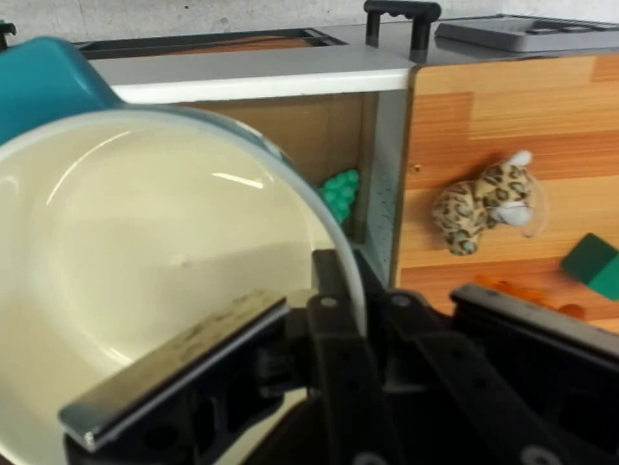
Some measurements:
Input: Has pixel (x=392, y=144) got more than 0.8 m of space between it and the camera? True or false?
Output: false
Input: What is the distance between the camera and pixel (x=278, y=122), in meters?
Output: 0.369 m
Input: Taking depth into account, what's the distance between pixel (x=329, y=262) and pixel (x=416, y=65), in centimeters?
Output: 17.3 cm
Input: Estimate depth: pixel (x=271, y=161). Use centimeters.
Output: 12.9 cm
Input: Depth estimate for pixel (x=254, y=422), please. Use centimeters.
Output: 11.5 cm
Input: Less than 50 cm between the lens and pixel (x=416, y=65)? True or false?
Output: true
